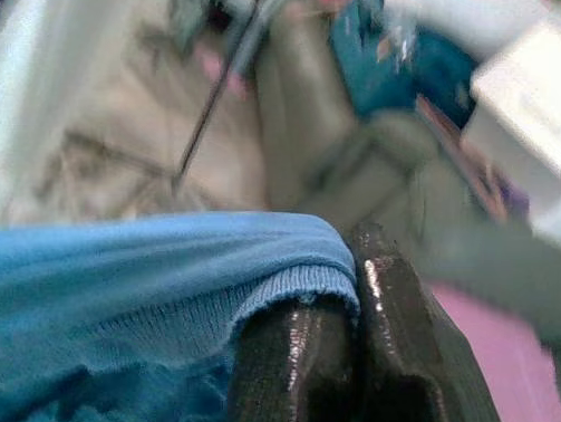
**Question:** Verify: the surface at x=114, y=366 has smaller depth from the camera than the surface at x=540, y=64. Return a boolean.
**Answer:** True

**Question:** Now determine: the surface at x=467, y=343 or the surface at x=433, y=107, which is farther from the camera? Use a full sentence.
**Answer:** In this photo, of the surface at x=467, y=343 and the surface at x=433, y=107, the more distant one is the surface at x=433, y=107.

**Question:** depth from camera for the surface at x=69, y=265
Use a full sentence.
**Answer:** The surface at x=69, y=265 is at a depth of 3.3 inches.

